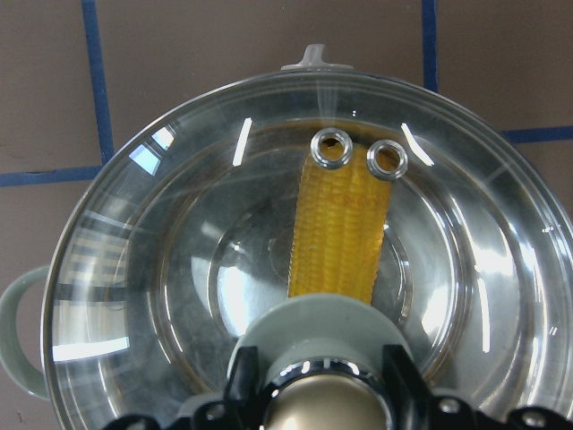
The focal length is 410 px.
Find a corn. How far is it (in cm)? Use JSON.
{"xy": [343, 203], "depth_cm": 21.6}
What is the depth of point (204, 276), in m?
0.267
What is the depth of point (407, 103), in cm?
17.7
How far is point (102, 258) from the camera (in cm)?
18.7
